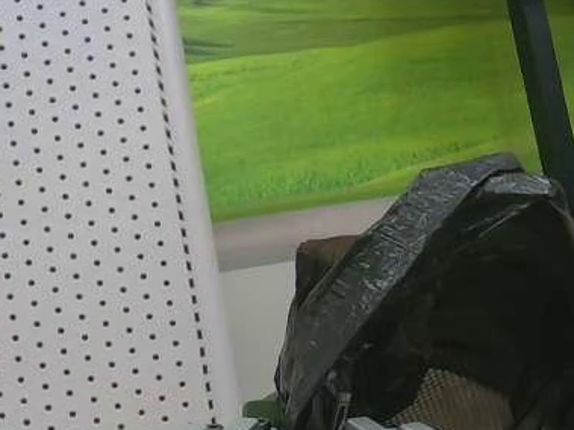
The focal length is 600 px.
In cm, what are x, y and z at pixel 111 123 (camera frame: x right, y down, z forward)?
(-14.2, -7.3, 48.6)

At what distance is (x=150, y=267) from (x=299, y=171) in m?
0.613

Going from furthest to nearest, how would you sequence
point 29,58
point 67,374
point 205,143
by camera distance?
point 205,143 → point 29,58 → point 67,374

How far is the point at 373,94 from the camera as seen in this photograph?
1109mm

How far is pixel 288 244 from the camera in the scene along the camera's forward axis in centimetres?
102.4

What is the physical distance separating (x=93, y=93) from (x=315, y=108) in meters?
0.637

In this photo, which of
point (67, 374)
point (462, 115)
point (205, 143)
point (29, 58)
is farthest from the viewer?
point (462, 115)

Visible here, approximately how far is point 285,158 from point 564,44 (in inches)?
23.39

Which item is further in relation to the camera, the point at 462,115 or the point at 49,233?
the point at 462,115

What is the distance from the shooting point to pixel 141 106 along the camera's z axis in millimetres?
494

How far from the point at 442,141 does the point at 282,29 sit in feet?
1.154

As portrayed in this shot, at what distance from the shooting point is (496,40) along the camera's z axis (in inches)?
46.22

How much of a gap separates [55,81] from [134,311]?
0.645 feet

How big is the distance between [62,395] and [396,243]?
0.341 meters

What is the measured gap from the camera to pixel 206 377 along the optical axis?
0.463m

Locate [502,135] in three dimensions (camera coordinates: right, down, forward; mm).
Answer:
(394, -143, 1136)

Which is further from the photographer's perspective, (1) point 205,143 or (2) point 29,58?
(1) point 205,143

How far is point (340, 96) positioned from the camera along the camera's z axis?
1.098 m

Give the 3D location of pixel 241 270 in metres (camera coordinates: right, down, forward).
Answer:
(-0.078, 0.095, 1.004)

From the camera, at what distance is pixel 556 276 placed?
25.1 centimetres

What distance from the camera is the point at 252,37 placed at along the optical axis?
109.3cm

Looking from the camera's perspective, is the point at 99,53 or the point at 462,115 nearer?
the point at 99,53

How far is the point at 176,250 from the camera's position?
0.475 meters
